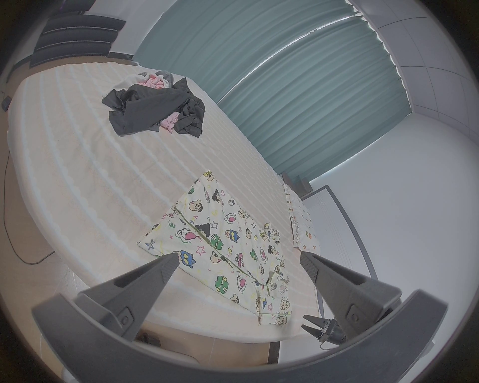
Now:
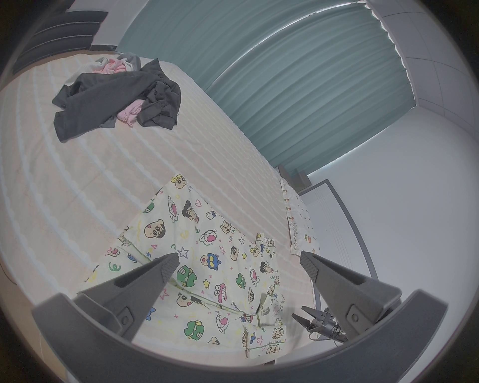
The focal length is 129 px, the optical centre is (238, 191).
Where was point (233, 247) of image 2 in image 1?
[247, 229]
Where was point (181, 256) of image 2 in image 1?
[212, 227]
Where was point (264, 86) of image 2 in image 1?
[269, 101]
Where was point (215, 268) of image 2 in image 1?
[235, 241]
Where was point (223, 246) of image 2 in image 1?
[240, 226]
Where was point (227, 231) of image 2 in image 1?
[243, 216]
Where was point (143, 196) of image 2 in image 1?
[186, 183]
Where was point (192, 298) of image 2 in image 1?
[221, 256]
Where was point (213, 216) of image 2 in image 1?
[233, 204]
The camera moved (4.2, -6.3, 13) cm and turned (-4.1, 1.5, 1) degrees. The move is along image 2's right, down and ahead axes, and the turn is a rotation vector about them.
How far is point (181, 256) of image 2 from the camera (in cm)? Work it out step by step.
Match in image 1: (212, 227)
Lens distortion: too large to triangulate
Depth by eye ≈ 25.6 cm
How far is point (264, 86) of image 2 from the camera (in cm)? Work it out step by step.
Match in image 1: (269, 101)
Lens distortion: too large to triangulate
Depth by eye ≈ 112.3 cm
